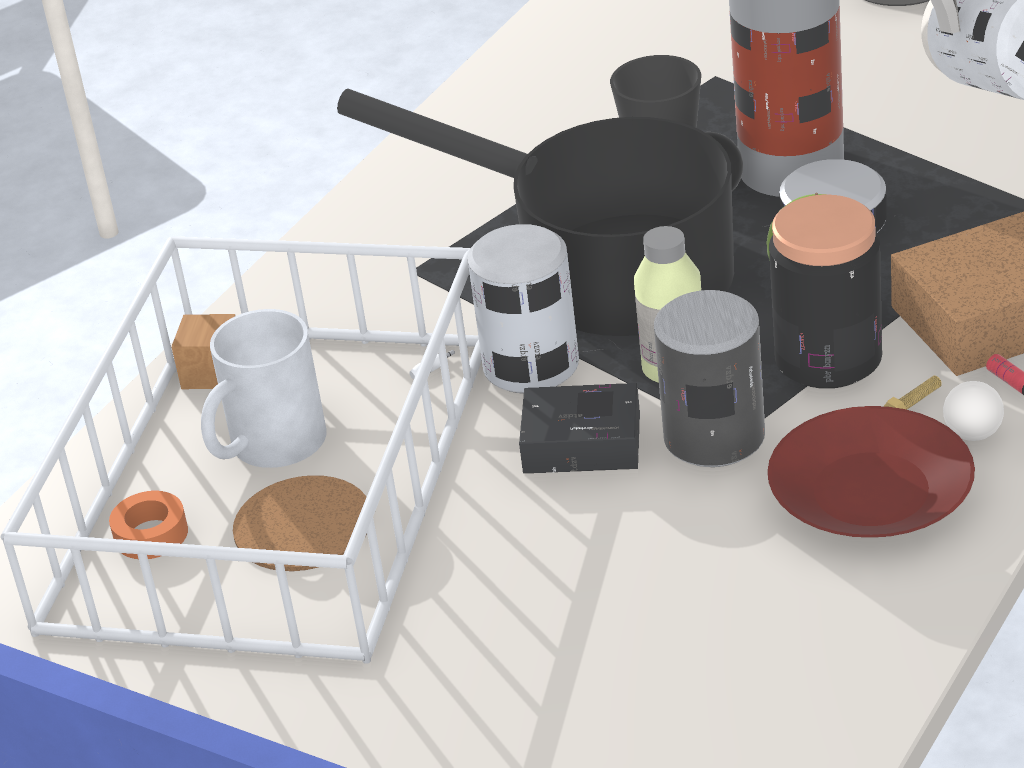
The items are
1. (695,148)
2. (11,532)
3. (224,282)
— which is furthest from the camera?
(224,282)

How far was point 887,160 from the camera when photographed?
2.113 meters

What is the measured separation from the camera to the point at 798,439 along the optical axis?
1807 millimetres

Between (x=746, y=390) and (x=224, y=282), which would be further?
(x=224, y=282)

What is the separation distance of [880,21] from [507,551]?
0.768 meters

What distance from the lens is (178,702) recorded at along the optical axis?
1.686 metres

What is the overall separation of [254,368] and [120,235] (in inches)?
76.49

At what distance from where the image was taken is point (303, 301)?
6.485ft

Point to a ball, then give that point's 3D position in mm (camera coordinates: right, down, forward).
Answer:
(973, 410), at (327, 19, 1786)

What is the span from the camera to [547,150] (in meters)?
2.017

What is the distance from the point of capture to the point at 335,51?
13.371 ft

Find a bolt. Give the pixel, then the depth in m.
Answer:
(915, 394), 1.845 m

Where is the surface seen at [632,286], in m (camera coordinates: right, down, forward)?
(0.092, -0.074, 1.926)

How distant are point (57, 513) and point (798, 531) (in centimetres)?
54.4

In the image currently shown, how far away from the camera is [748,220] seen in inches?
81.26

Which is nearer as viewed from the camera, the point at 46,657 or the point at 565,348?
the point at 46,657

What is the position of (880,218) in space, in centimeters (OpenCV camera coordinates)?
(29.5, -13.2, 202.0)

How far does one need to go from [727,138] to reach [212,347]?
0.489 metres

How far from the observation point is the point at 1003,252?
1.904 m
